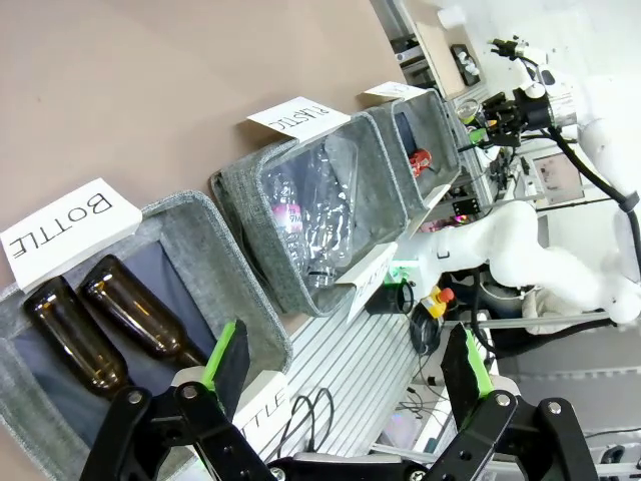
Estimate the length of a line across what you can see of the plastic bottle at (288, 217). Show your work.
Physical span ≈ 15.5 cm
Edges: (277, 171), (302, 271)
Apparent span = sqrt((302 - 277)^2 + (271 - 171)^2) = 103 px
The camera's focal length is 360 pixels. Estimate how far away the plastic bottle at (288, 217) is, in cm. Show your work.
Distance = focal length * physical span / apparent span = 360 * 15.5 / 103 = 54.2 cm
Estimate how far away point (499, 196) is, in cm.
201.0
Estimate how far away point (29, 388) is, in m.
0.252
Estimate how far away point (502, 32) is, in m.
2.397
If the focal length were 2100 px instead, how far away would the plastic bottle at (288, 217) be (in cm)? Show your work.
Distance = focal length * physical span / apparent span = 2100 * 15.5 / 103 = 316.0 cm
